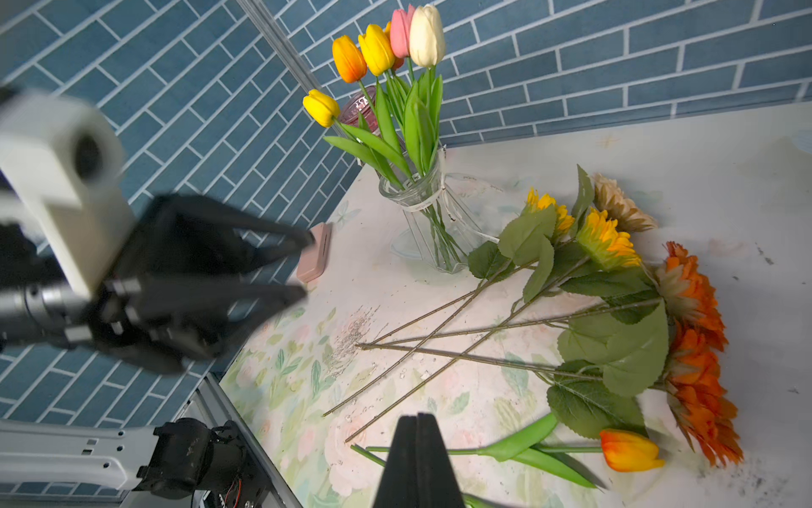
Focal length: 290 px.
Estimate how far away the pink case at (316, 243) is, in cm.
74.6
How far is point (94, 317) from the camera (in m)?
0.149
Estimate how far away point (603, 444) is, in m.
0.265
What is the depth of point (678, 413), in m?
0.234
